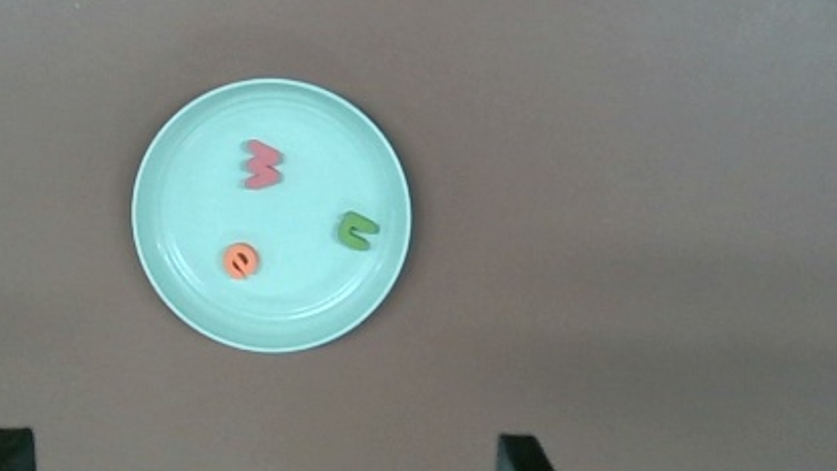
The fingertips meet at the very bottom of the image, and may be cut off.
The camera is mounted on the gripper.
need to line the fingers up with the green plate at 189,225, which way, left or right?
left
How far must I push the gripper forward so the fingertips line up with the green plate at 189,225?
16.2 in
